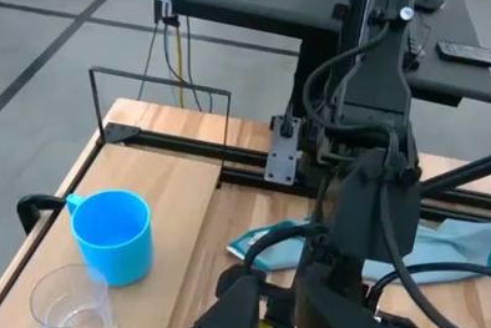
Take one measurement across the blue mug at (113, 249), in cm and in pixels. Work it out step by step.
Physical size ≈ 12.1 cm
Edges: (106, 191), (118, 284)
Size in the image = √((118 − 106)² + (284 − 191)²) = 94 px
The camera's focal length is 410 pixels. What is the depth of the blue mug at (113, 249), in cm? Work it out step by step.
Depth = focal length × physical size ÷ size in the image = 410 × 12.1 ÷ 94 = 52.8 cm
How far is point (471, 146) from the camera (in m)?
2.129
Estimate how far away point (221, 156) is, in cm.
77.4
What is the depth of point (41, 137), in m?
2.023
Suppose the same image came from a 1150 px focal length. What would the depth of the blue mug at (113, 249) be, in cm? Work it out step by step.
Depth = focal length × physical size ÷ size in the image = 1150 × 12.1 ÷ 94 = 148.0 cm
